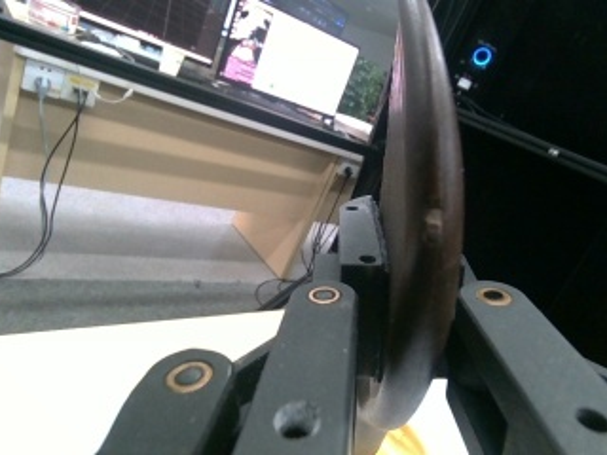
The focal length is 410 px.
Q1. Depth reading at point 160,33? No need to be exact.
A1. 1.58 metres.

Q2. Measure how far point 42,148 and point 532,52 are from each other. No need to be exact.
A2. 1.50 metres.

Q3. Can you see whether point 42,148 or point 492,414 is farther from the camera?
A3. Point 42,148.

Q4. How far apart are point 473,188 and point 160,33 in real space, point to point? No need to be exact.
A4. 1.27 metres.

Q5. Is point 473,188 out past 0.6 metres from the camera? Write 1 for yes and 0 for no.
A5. 1

